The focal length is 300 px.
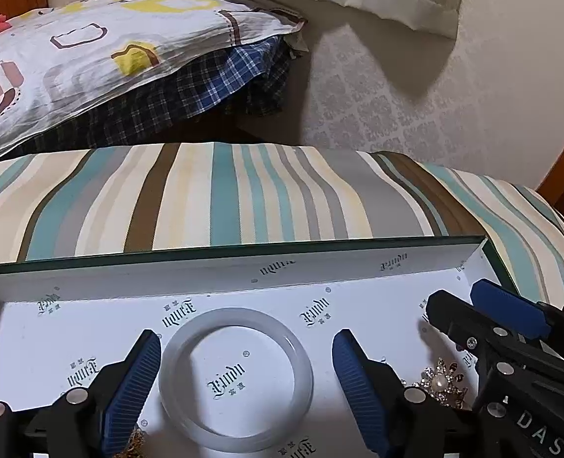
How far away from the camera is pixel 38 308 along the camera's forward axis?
12.4cm

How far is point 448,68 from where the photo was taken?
548 millimetres

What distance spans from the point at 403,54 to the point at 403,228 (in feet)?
1.991

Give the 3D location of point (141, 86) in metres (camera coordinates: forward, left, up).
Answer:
(0.465, 0.245, 0.265)

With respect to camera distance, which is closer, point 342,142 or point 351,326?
point 351,326

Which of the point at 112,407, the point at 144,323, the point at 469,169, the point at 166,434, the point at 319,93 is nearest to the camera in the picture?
the point at 112,407

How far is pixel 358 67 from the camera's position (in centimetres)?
68.5

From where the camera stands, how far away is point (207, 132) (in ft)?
2.598

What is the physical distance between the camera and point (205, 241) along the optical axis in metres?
0.168

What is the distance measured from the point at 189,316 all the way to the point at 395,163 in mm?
258

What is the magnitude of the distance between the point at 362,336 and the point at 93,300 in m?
0.147

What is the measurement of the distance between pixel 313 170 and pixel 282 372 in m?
0.174

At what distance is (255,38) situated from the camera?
594 millimetres

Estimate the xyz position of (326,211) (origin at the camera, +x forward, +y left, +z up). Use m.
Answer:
(0.200, -0.030, 0.012)

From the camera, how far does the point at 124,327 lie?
131mm

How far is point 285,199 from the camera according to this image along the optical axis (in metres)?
0.200

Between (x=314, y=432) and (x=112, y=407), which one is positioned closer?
(x=112, y=407)

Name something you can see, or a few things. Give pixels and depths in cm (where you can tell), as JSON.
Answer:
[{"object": "striped cover", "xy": [248, 187], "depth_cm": 20.4}, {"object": "pale jade bangle", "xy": [236, 379]}, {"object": "patterned quilt", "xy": [16, 84], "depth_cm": 30.9}, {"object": "gold pearl brooch", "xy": [442, 382], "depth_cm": 13.0}]
